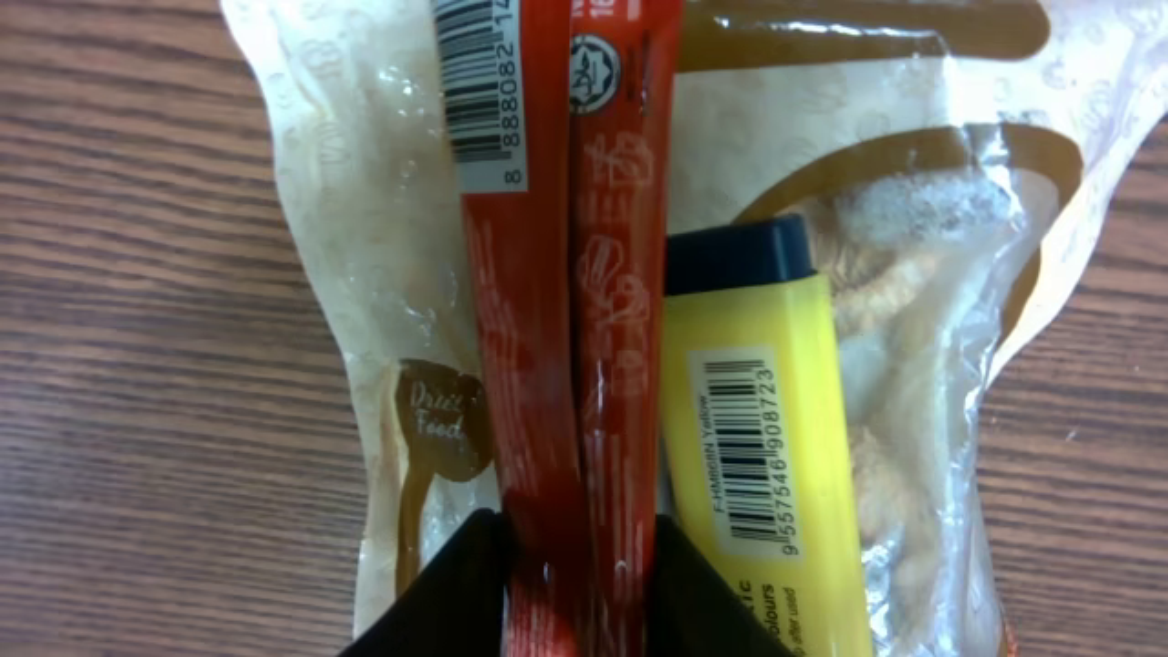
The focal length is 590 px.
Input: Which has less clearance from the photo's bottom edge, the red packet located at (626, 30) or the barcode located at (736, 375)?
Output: The barcode
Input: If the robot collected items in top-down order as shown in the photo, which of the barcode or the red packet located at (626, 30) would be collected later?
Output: The barcode
